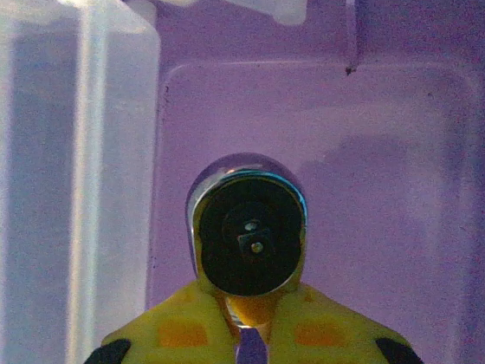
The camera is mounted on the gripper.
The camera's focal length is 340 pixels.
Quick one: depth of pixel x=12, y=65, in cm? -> Roughly 19.4 centimeters from the viewpoint.
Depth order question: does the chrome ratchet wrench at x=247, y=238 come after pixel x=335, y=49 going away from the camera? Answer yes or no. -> no
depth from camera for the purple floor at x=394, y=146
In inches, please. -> 5.2 inches from the camera.
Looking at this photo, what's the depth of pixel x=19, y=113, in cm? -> 19.5 centimeters from the camera.
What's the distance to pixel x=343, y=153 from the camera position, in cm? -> It's about 13.9 centimeters away.
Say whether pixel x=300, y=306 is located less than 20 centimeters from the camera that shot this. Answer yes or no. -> yes
